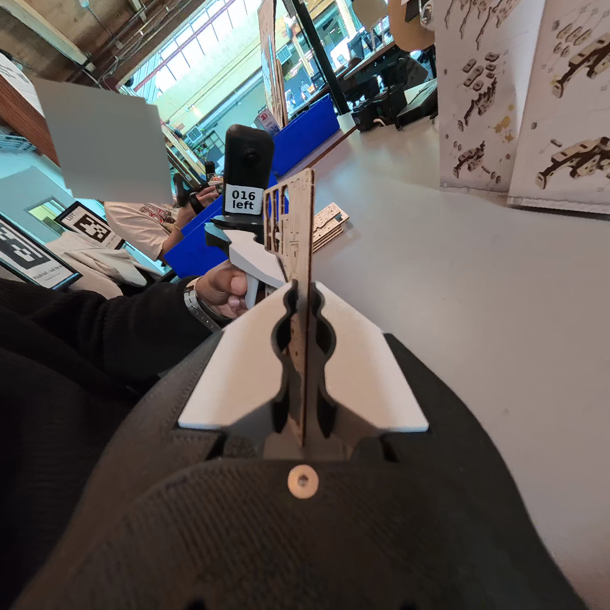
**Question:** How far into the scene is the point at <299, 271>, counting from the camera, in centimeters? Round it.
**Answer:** approx. 14 cm

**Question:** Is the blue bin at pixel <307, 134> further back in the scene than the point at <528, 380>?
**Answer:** yes

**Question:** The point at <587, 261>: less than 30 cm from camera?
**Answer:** yes

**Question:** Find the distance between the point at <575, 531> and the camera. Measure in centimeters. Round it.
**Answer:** approx. 9 cm

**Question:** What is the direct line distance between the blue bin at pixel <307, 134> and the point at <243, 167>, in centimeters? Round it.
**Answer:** approx. 75 cm

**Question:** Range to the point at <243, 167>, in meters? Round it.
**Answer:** approx. 0.25 m

